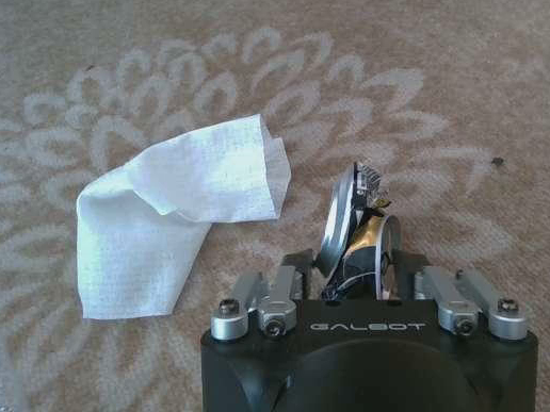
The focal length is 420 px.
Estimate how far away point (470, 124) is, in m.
0.296
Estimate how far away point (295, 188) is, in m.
0.279
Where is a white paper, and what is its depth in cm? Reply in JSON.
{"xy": [147, 213], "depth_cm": 23.8}
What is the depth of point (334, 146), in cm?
29.8
